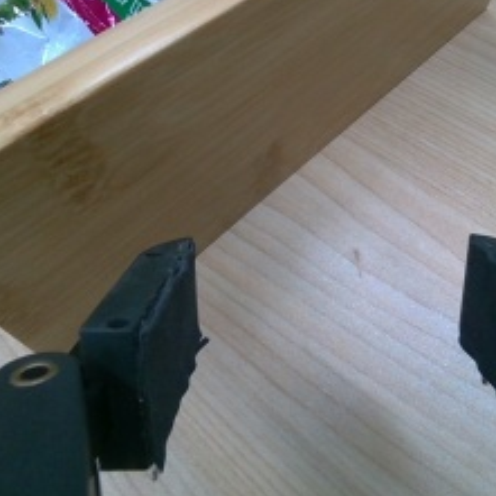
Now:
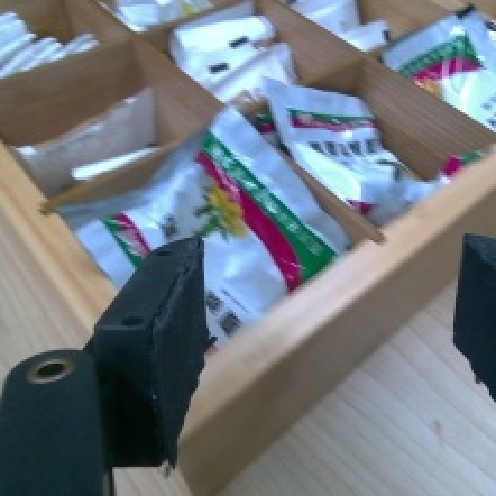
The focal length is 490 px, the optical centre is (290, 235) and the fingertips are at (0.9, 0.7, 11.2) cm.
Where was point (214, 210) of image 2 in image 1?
out of view
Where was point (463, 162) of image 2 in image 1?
out of view
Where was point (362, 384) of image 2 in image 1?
[266, 220]
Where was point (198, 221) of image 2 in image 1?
out of view
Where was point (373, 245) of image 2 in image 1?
out of view
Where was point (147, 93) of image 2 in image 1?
out of view
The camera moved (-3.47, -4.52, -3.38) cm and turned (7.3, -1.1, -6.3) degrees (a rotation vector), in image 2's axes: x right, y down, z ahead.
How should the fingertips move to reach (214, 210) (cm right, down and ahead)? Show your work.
Match in image 1: out of view, so can't triangulate
Depth: about 16.5 cm
Right of the camera = (x - centre x) * depth / focal length = (214 - 290) * 16.5 / 490 = -2.6 cm
Down from the camera = (y - centre y) * depth / focal length = (210 - 235) * 16.5 / 490 = -0.8 cm
Offset = (right, down, depth) - fingertips = (-2.6, -0.8, 16.5) - (0.9, 0.7, 11.2) = (-3.5, -1.5, 5.3) cm
Between the fingers? no
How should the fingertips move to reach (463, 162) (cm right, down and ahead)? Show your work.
Match in image 1: out of view, so can't triangulate
Depth: about 17.0 cm
Right of the camera = (x - centre x) * depth / focal length = (463 - 290) * 17.0 / 490 = 6.0 cm
Down from the camera = (y - centre y) * depth / focal length = (162 - 235) * 17.0 / 490 = -2.5 cm
Offset = (right, down, depth) - fingertips = (6.0, -2.5, 17.0) - (0.9, 0.7, 11.2) = (5.1, -3.2, 5.8) cm
Between the fingers? no
